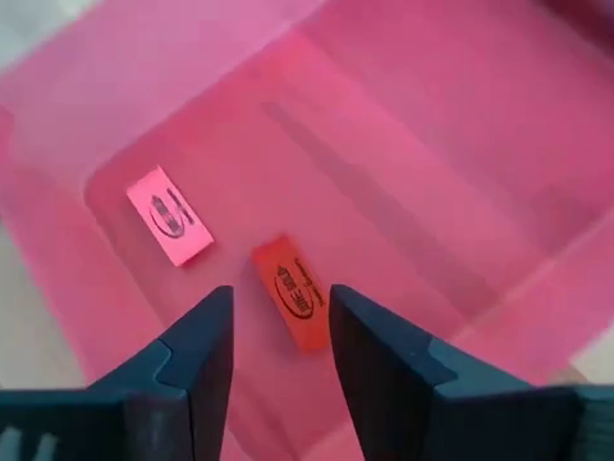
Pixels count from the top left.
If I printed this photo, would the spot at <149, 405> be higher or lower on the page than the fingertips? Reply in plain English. In the photo, the spot at <149, 405> appears lower than the fingertips.
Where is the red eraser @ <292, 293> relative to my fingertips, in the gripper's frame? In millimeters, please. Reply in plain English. You'd move 8 millimeters to the right, 31 millimeters down and 60 millimeters forward.
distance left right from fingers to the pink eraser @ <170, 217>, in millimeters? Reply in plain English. 46 millimeters to the left.
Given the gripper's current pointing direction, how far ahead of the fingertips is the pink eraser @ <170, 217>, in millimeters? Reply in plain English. That'd be 88 millimeters.
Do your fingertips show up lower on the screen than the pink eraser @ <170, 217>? Yes.
